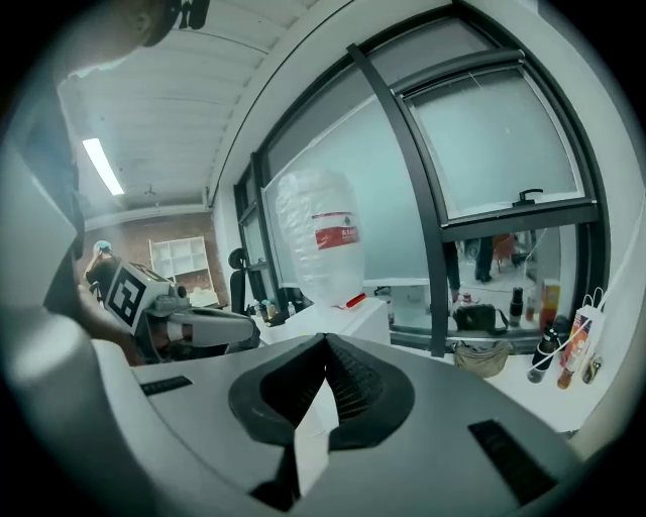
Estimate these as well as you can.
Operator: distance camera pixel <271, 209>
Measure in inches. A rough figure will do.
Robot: 69 inches.
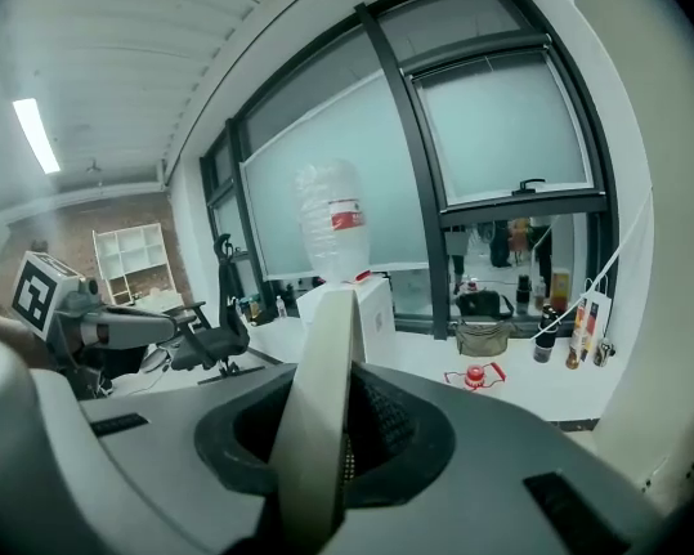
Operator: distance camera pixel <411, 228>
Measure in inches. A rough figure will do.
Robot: 42 inches.
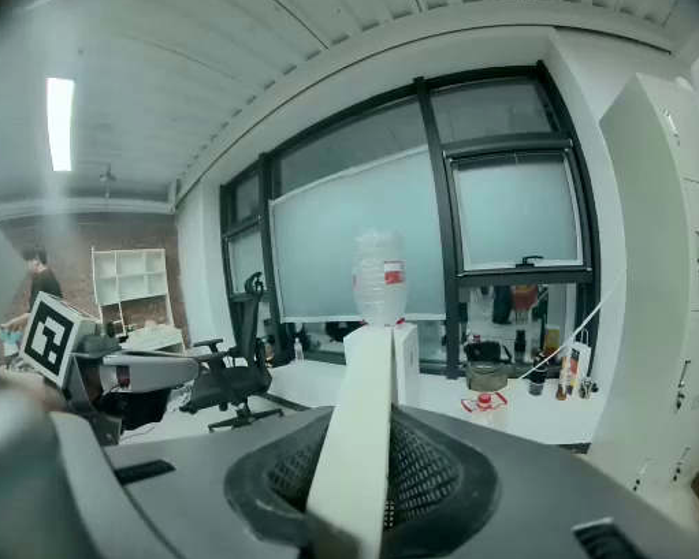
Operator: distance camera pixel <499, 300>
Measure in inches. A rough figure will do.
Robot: 48 inches.
